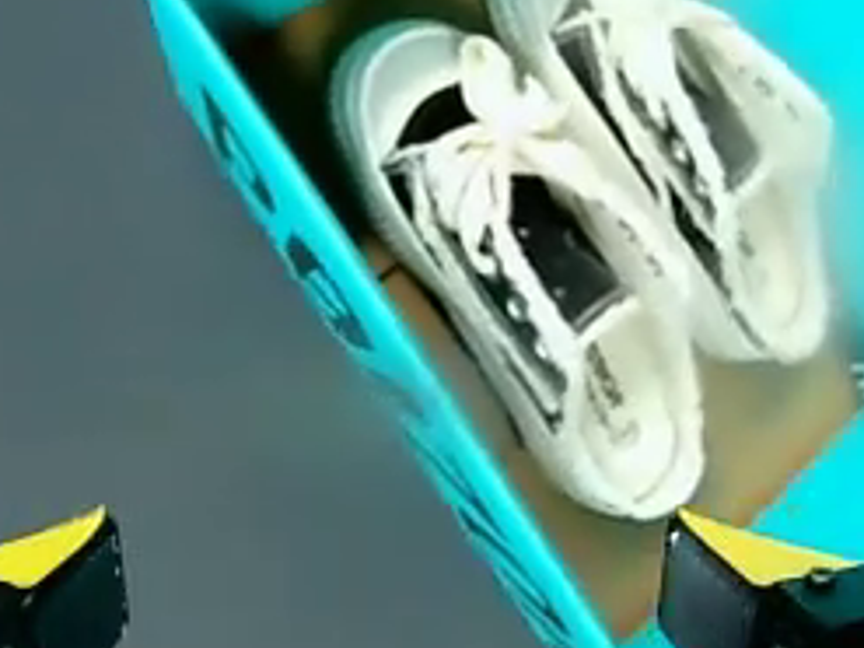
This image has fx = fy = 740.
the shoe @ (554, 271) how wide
Best guess: 9.0 cm.
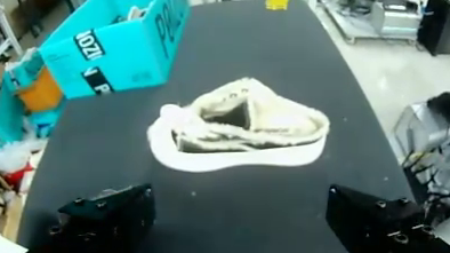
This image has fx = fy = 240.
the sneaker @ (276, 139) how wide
Best guess: 11.8 cm.
